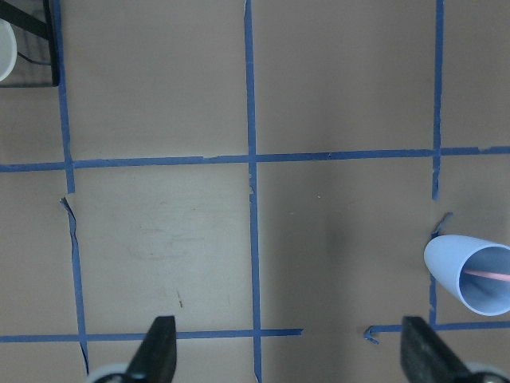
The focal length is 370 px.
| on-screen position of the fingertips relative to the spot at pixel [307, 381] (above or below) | above |
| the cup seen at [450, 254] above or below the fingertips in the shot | above |
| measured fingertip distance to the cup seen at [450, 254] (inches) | 13.2 |
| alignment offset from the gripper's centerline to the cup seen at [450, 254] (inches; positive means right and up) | 8.1, -1.7 |
